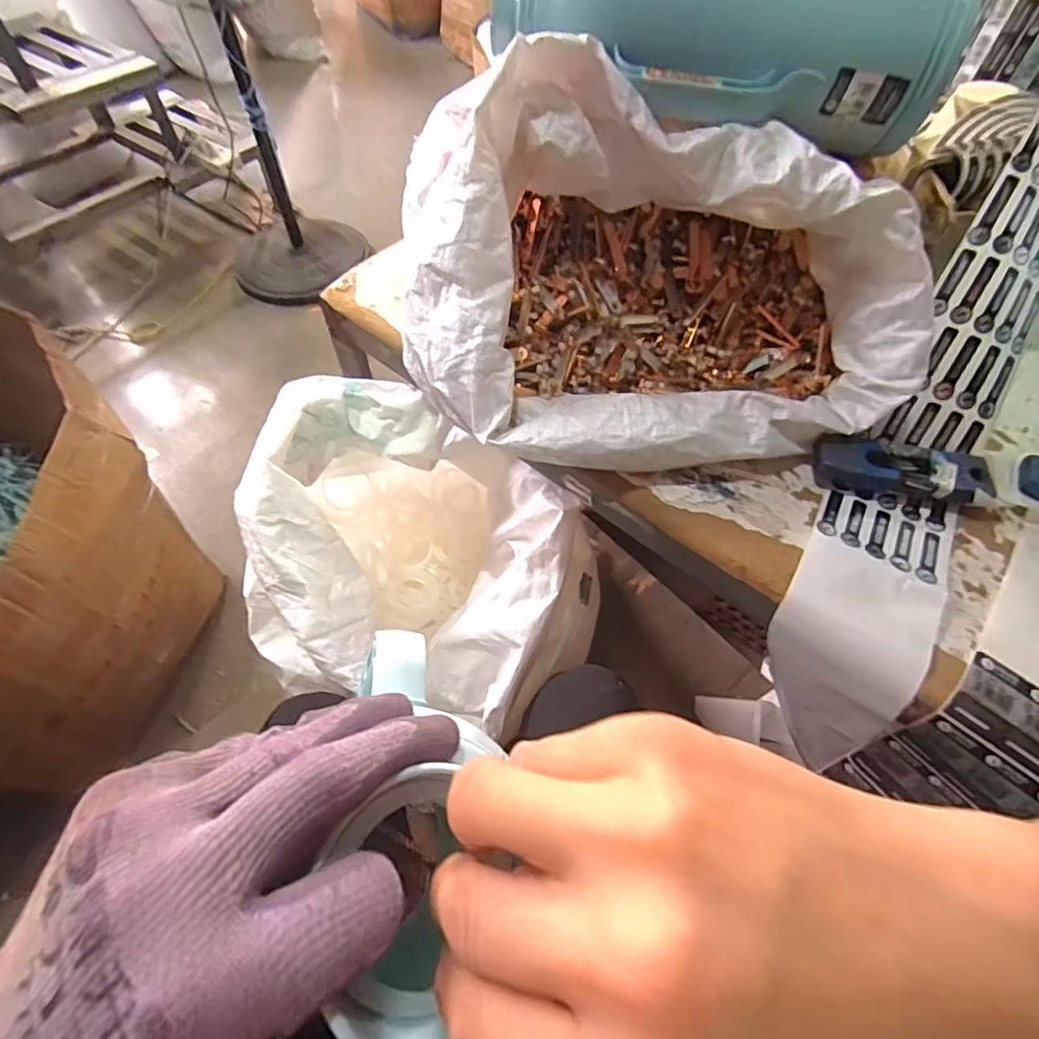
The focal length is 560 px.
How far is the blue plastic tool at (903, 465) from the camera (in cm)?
46.3
